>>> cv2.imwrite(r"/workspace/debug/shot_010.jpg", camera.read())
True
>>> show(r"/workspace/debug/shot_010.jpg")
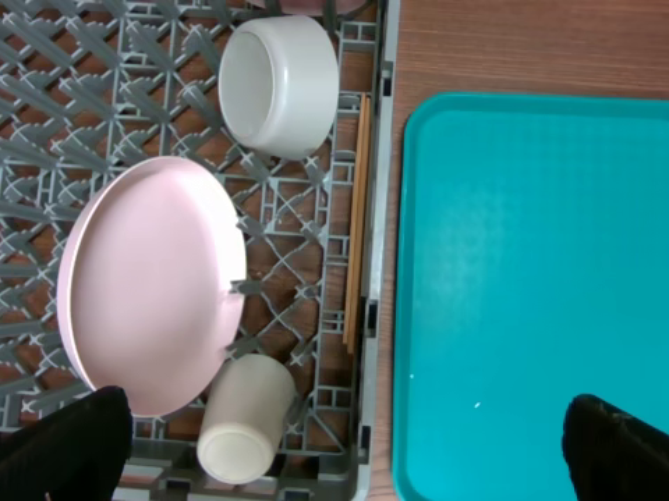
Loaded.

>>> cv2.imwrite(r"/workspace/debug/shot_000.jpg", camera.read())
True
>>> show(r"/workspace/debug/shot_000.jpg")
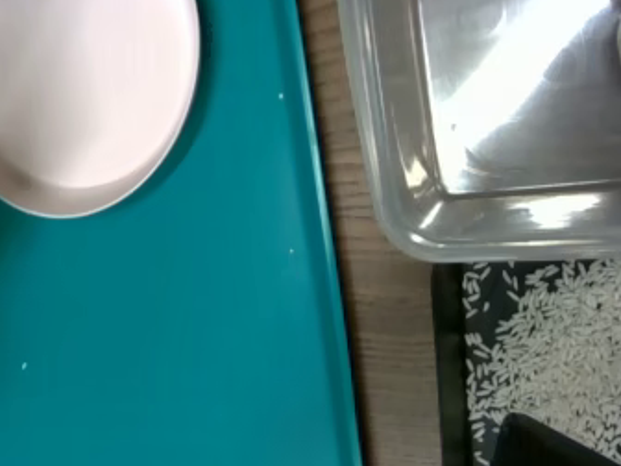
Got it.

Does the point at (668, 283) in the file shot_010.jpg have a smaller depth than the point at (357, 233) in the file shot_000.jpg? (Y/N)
N

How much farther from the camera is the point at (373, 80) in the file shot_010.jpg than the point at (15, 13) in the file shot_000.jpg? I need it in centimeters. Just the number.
9.7

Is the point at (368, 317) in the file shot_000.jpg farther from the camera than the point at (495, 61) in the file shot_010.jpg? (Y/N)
N

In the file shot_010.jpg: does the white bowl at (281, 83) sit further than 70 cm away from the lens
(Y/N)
N

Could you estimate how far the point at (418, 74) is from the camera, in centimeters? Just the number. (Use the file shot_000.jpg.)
28.8

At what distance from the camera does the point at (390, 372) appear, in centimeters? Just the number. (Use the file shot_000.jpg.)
31.0

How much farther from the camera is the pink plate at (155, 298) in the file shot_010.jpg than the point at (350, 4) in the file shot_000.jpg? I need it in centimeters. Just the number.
13.9

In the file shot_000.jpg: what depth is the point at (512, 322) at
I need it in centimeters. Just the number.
29.0

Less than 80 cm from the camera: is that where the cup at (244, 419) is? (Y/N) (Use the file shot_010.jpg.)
Y

